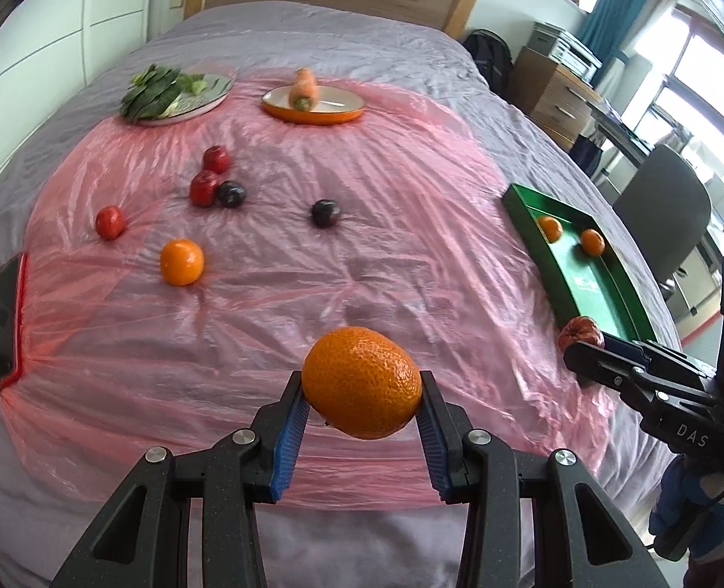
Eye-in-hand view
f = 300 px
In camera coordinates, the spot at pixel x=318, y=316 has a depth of 22.4 centimeters.
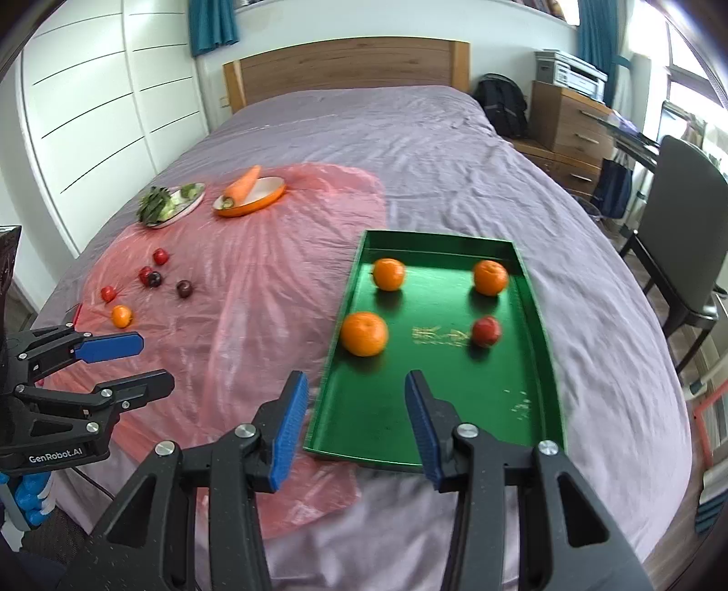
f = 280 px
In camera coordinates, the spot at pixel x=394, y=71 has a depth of 121.8 centimeters.
